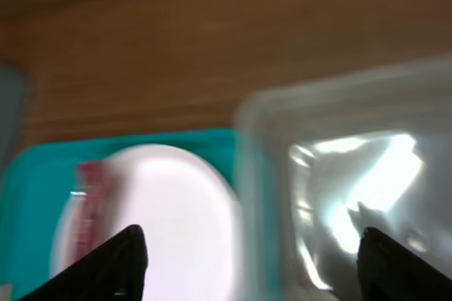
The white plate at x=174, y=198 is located 23.7 cm from the end effector's fingertips.
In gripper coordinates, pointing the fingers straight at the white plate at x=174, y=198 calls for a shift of 7.3 cm left and 12.7 cm down.
